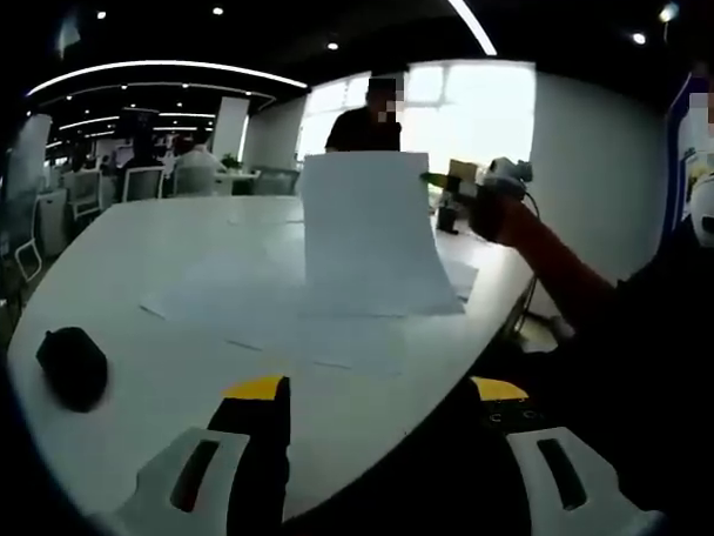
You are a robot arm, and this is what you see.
- Relative to the camera, is the spot at (413, 165) nearer than the spot at (472, 146)? (Y/N)
= Y
- Which lies at the greater depth: the spot at (415, 76) or the spot at (316, 276)?
= spot at (415, 76)
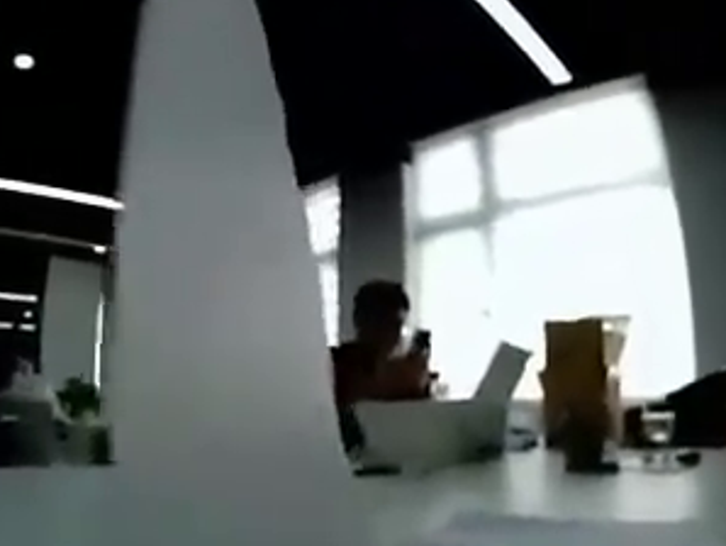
- Relative to the camera, is the spot at (91, 276) nearer than the spot at (622, 254)? (Y/N)
= N
- Which lies at the greater depth: the spot at (383, 474) or the spot at (64, 396)?
= spot at (64, 396)
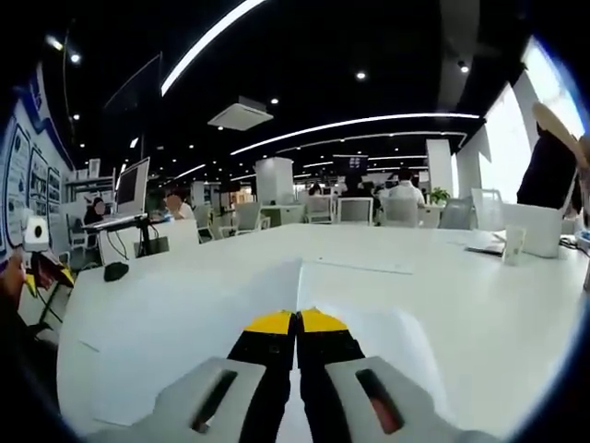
- Relative to the camera, is the spot at (203, 271) nearer than the spot at (138, 292)? (Y/N)
= N
- Which lies at the greater depth: the spot at (227, 337) or the spot at (208, 175)?
= spot at (208, 175)
